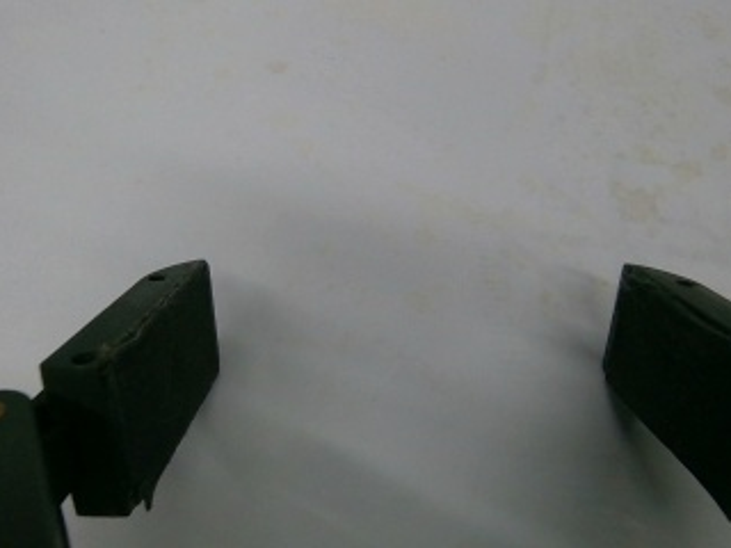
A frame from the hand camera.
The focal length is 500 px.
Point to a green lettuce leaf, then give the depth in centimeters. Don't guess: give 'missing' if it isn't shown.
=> missing
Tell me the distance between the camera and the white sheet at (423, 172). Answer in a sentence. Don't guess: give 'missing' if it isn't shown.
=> It's roughly 13.0 centimetres from the lens.
